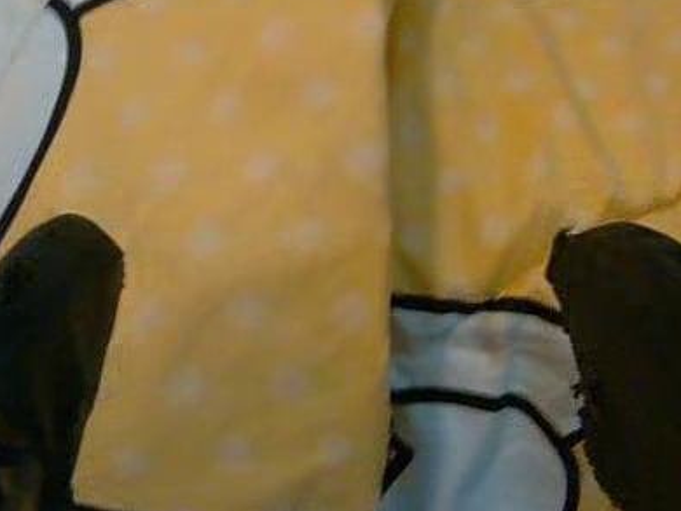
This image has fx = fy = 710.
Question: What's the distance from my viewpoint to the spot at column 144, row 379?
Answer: 20.7 centimetres

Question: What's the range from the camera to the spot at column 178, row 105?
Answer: 21.4 centimetres

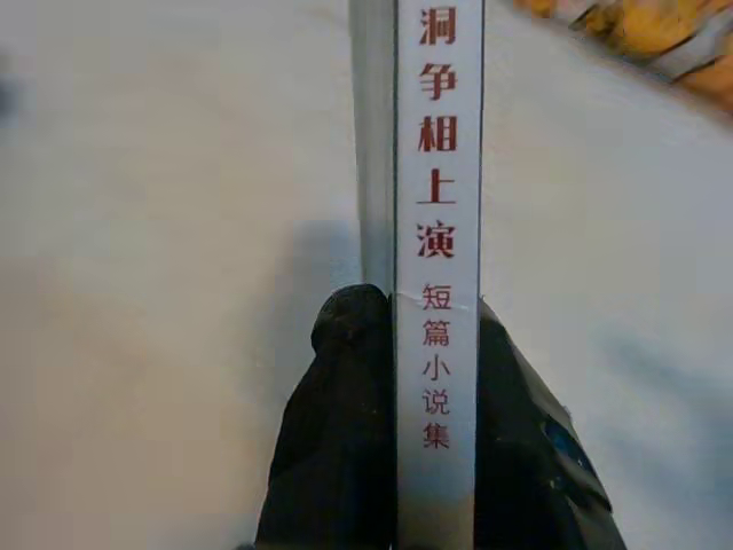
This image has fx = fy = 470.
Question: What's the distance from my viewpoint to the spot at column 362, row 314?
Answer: 7.9 centimetres

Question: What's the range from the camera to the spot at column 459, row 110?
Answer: 6.1 centimetres

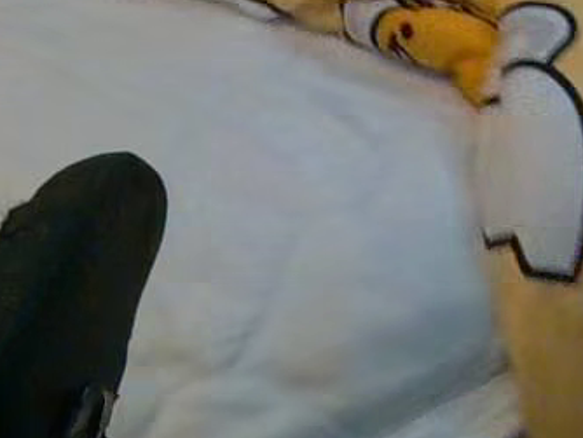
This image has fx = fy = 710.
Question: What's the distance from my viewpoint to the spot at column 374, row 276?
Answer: 36.2 centimetres

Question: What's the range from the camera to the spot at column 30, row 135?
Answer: 43.2 centimetres

